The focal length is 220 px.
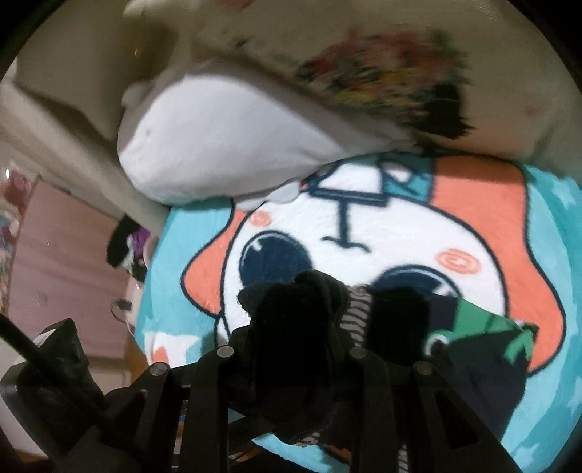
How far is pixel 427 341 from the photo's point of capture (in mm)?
156

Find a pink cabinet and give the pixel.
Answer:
(61, 273)

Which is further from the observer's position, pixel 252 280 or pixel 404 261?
pixel 252 280

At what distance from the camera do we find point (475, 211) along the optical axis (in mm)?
170

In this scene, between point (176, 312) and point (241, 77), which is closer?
point (241, 77)

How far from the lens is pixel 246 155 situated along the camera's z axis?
0.22 m

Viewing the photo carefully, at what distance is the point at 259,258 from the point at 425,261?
0.628 feet

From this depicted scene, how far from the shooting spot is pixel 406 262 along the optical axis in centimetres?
19.5

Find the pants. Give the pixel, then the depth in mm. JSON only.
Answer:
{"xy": [291, 320], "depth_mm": 97}

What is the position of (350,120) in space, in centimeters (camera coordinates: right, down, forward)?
(6.9, -14.1, 20.6)

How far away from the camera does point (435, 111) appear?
5.07 inches

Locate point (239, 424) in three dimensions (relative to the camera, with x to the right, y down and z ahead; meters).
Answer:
(-0.026, 0.095, 0.093)

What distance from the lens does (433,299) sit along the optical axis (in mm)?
168

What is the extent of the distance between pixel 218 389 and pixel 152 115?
0.984 ft

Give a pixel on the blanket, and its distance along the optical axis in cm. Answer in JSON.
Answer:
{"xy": [363, 226], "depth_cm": 22.8}

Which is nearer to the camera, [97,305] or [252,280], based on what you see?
[252,280]

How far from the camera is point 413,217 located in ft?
0.67

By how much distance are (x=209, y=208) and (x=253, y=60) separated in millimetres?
248

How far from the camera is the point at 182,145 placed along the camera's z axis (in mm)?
219

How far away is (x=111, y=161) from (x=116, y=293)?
4.778 feet
